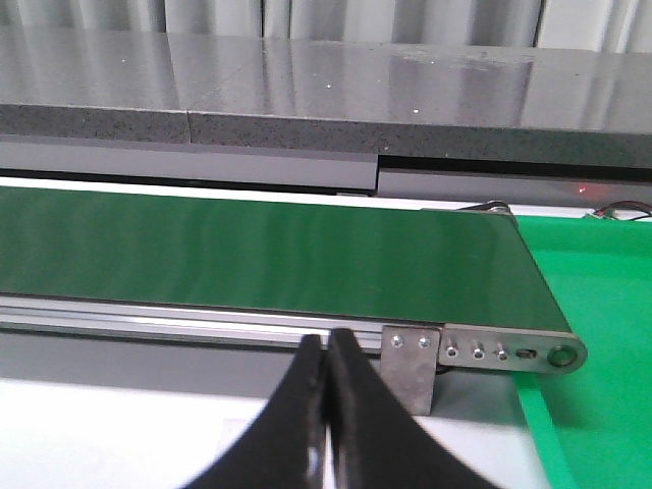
Which direction and how far sideways to align the fingertips with the metal bracket located at (409, 348), in millimetres? Roughly is fine. Don't use digits. Answer: Forty-eight millimetres right.
Determine if the end effector, advanced 310 millimetres along its pointing direction, would still be short of the metal bracket located at (409, 348). True or false? Answer: False.
